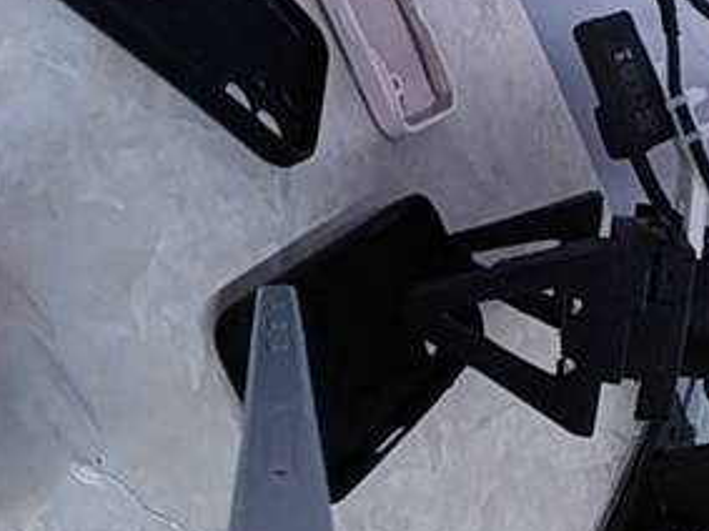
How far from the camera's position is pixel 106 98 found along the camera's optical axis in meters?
0.27

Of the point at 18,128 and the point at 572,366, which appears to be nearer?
the point at 18,128

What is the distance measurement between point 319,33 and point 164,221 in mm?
129

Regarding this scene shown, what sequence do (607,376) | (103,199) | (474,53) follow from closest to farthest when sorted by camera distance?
1. (103,199)
2. (607,376)
3. (474,53)

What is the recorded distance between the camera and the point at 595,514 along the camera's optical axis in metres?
0.48

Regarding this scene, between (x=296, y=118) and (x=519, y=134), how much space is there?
23.1cm

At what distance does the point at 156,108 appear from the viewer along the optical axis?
0.949 feet

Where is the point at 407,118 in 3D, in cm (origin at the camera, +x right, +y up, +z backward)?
(2.5, 7.0, -41.8)

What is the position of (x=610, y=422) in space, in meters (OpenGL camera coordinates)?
(0.159, -0.096, -0.528)

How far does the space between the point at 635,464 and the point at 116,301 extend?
0.40 meters

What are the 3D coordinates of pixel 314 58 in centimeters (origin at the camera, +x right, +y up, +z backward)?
(-1.6, 8.6, -36.3)

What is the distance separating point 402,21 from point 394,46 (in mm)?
22

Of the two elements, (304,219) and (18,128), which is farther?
(304,219)

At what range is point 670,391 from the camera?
298 millimetres

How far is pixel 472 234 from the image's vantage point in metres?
0.40

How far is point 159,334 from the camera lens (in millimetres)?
264

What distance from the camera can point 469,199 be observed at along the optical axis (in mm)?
455

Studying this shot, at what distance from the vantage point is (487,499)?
1.277 feet

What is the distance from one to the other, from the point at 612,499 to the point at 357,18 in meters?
0.31

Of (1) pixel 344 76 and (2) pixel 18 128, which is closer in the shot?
(2) pixel 18 128

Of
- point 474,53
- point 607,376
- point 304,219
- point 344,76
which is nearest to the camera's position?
point 607,376

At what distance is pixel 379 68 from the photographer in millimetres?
395

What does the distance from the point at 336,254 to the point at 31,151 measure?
13.1 cm
